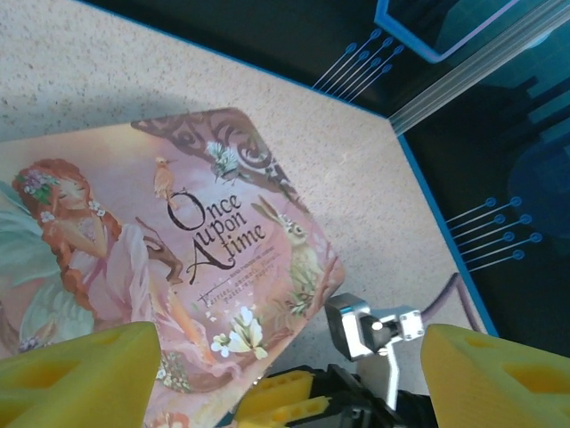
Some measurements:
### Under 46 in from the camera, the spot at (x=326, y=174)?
yes

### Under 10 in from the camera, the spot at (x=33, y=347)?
yes

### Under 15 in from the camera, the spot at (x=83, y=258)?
yes

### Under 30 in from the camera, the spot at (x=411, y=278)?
yes

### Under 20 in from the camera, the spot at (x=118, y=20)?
yes

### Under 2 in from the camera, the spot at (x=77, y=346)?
no

